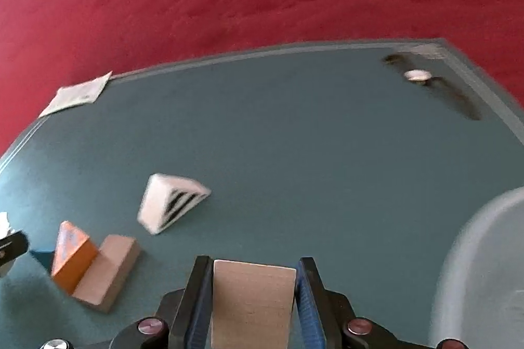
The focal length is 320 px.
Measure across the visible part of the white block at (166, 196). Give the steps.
Physical span ~ 4.0 cm
Edges: (151, 176), (182, 215)
Apparent span = sqrt((182 - 151)**2 + (215 - 176)**2) = 50 px
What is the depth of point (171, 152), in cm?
32.1
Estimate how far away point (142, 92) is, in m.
0.470
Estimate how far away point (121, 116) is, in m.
0.417
